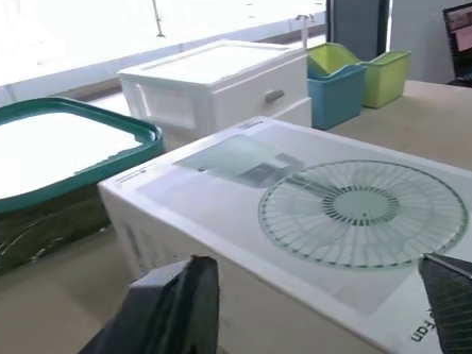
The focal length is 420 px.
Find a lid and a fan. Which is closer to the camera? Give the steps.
Lid: pixel (213, 63), depth ≈ 42.5 cm
Fan: pixel (350, 214), depth ≈ 21.5 cm
Comparison: 21.5 < 42.5
Closer to the camera: fan
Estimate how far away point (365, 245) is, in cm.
19.3
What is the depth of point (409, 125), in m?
0.524
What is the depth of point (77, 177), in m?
0.283
